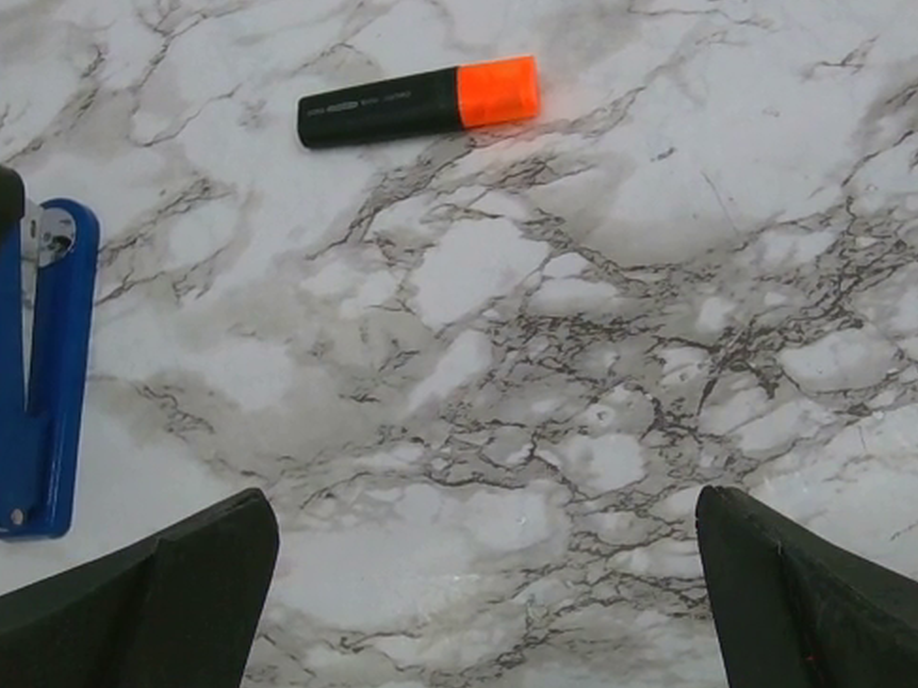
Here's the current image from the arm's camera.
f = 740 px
Within the frame, could more equal-width items be lined up side by side to the right of the blue stapler than to its left? Return JSON.
Answer:
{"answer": "yes"}
After a top-bottom mirror of this image, would the blue stapler sit in the left or right half? Return JSON.
Answer:
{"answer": "left"}
